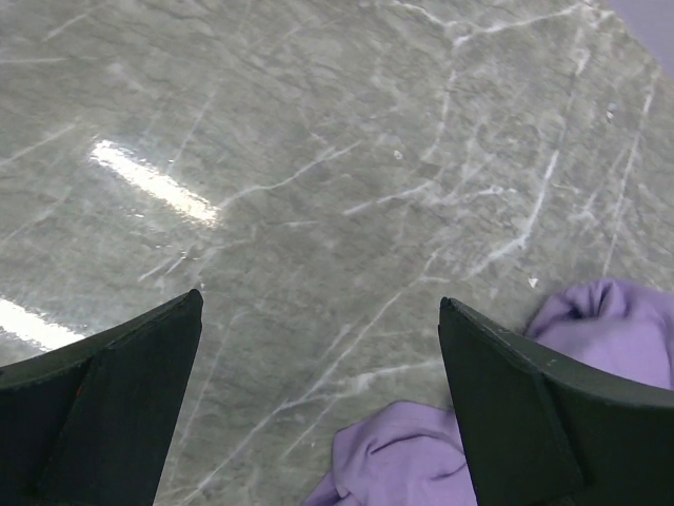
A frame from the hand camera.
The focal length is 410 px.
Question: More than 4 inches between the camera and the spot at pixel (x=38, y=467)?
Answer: no

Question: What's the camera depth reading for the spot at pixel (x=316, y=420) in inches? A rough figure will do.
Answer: about 12 inches

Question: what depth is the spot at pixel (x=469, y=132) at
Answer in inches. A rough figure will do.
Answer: about 14 inches

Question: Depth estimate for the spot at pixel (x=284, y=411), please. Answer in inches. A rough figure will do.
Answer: about 12 inches

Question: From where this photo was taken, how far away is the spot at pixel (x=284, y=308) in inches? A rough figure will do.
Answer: about 12 inches

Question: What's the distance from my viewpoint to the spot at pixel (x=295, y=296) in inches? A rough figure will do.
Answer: about 12 inches

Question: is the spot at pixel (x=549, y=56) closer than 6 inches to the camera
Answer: no

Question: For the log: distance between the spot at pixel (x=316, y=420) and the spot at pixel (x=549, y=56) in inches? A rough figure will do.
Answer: about 15 inches

